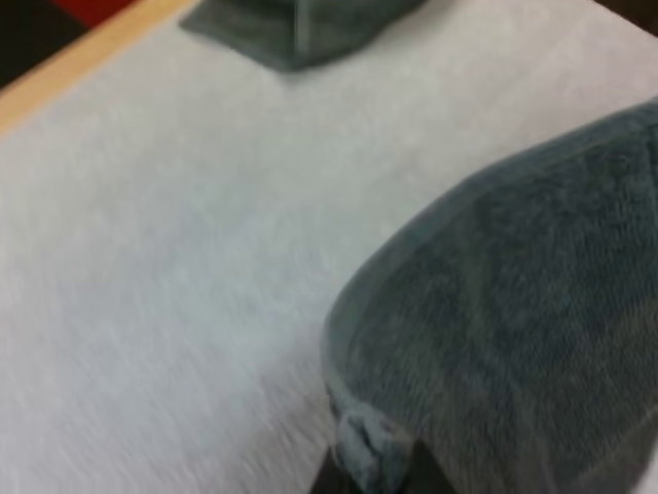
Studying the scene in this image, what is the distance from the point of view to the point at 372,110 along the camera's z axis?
0.57 metres

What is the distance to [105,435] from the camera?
46.0cm

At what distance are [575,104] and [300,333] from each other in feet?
1.02

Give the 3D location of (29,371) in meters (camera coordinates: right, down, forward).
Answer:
(-0.243, 0.087, 0.489)

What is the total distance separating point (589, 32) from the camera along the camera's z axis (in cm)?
58.2

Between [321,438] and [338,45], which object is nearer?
[321,438]

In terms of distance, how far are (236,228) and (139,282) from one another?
0.09 m

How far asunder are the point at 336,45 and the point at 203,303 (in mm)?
273

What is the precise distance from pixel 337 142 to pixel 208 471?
293 millimetres

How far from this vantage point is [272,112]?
1.899 ft

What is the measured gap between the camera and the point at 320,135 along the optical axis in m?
0.56

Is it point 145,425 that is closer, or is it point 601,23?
point 145,425

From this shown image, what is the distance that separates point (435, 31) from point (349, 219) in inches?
8.53

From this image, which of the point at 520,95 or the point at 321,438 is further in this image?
the point at 520,95

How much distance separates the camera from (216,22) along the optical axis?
618 mm

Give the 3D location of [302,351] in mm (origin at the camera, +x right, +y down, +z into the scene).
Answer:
(-30, 71, 478)

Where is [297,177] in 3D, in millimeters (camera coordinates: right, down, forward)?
(-39, -71, 546)

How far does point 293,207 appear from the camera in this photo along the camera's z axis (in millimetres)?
534

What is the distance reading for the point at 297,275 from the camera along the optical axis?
50.6 cm

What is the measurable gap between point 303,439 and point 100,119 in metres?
0.36

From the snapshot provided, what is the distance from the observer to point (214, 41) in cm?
61.8
